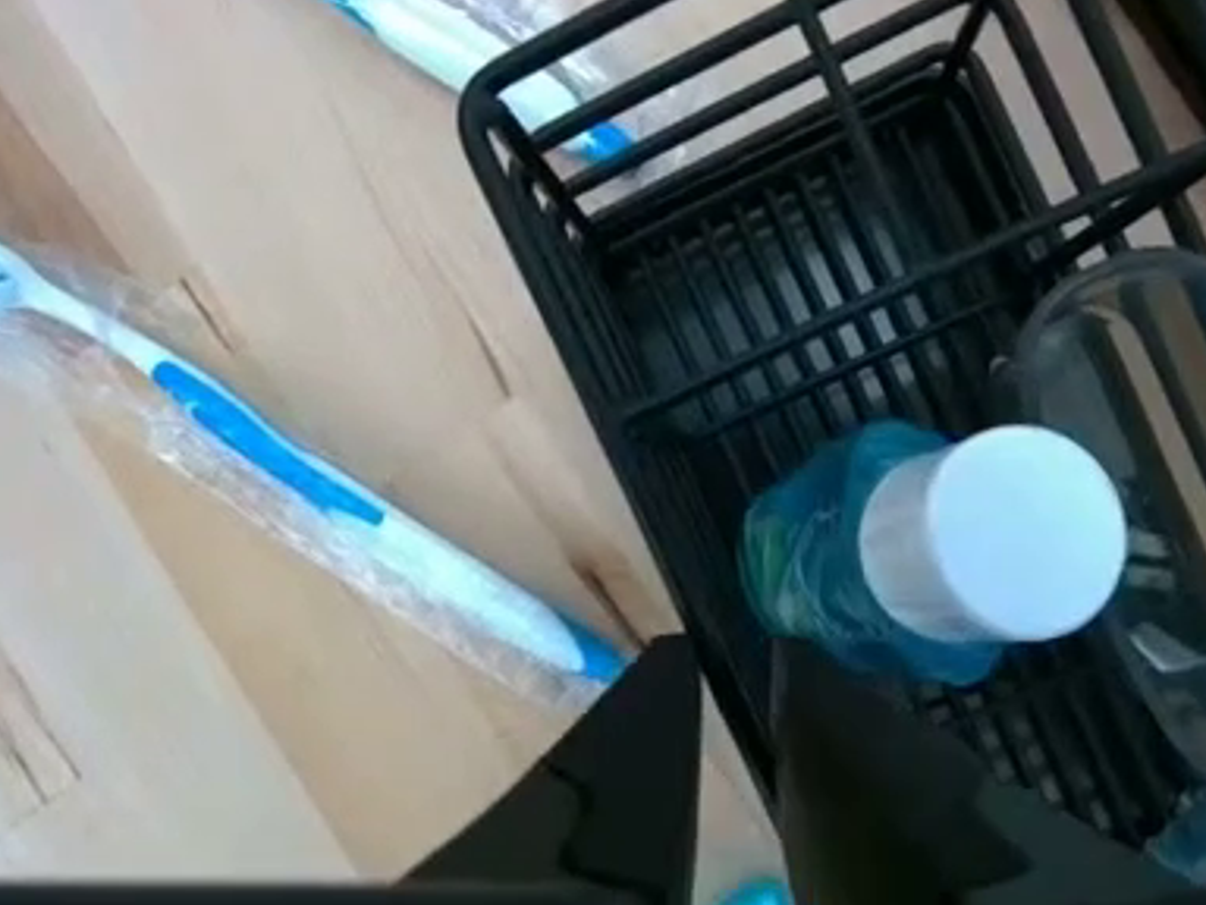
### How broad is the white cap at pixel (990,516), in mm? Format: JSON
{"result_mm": 28}

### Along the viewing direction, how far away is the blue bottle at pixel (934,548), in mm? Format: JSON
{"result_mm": 105}

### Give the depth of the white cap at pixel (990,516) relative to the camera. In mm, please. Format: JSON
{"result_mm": 104}

